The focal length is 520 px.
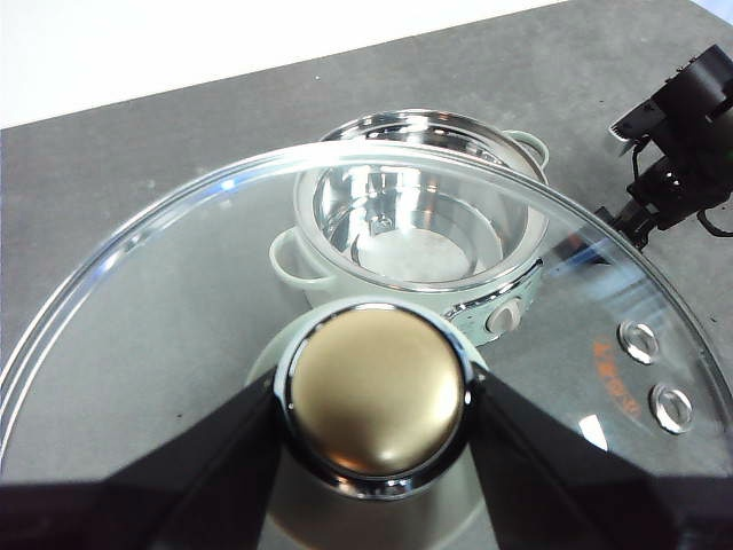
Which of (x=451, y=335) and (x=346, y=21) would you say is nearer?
(x=451, y=335)

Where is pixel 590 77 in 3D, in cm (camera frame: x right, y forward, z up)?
(33.9, 82.3, 31.2)

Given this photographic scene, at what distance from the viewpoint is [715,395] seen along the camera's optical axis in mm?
171

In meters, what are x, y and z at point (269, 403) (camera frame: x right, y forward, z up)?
(-0.022, 0.110, -0.027)

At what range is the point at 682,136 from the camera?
1.403ft

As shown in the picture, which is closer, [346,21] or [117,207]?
[117,207]

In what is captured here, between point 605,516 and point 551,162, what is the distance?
695mm

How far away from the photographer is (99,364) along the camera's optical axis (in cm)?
51.0

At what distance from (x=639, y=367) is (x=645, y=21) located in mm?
729

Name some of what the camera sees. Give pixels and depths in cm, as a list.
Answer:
- lid [607, 385]: 49.9 cm
- open pot [415, 229]: 47.1 cm

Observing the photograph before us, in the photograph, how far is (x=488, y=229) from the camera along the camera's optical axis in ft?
1.47

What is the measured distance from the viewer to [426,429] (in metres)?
0.10

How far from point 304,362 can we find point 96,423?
44.9 centimetres

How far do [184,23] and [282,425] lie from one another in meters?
0.78

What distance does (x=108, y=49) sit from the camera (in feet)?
2.39

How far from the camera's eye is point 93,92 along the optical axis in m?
0.76

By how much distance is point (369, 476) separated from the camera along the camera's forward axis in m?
0.10

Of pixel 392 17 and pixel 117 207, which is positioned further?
pixel 392 17
